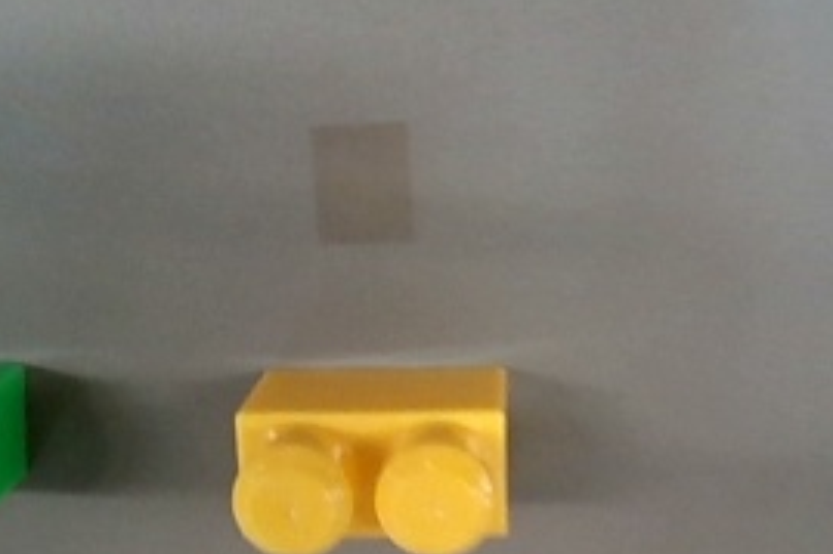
Q1. I need the width of the block at (351,453). [inches] Use a full sentence.
A1. A gripper closing on the block at (351,453) needs an opening of about 2.4 inches.

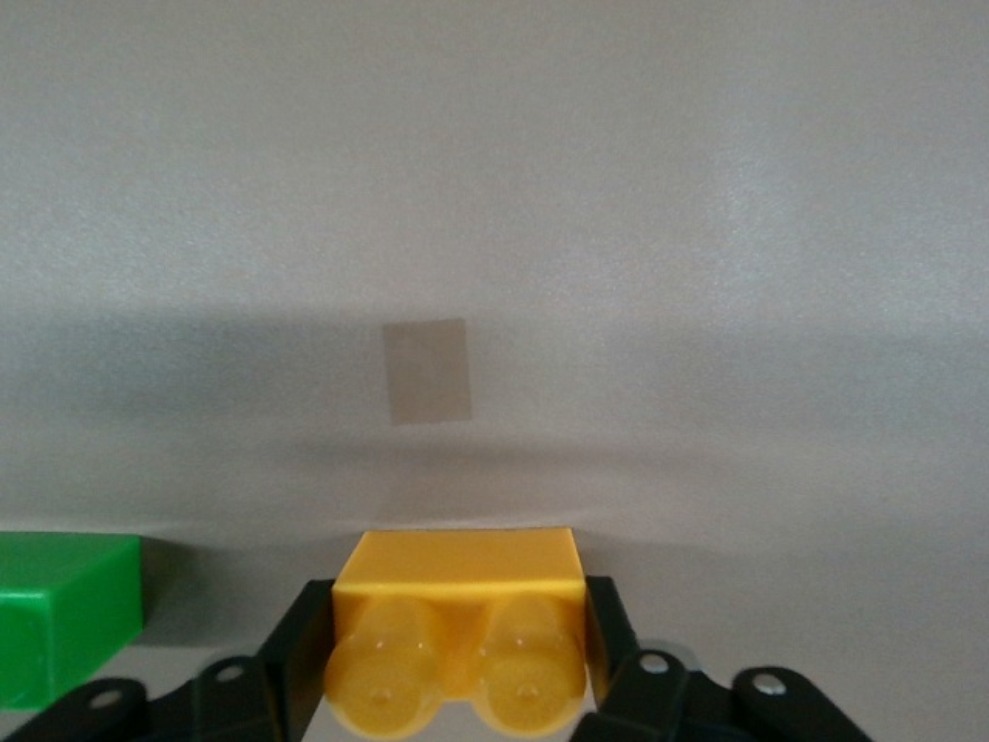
Q2. I need the width of the yellow block. [inches] Use a full sentence.
A2. A gripper closing on the yellow block needs an opening of about 2.3 inches.

